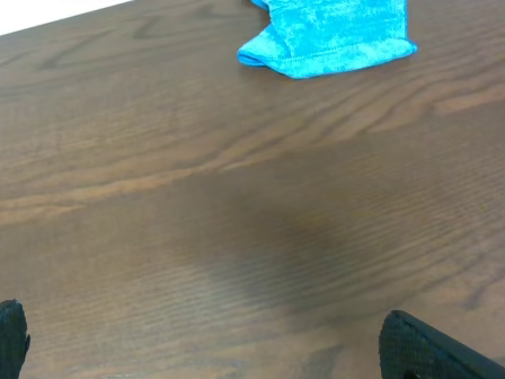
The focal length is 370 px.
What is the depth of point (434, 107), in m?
0.37
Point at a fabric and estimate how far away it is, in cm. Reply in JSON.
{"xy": [326, 37], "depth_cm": 41.7}
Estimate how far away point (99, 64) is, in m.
0.48
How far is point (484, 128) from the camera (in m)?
0.35
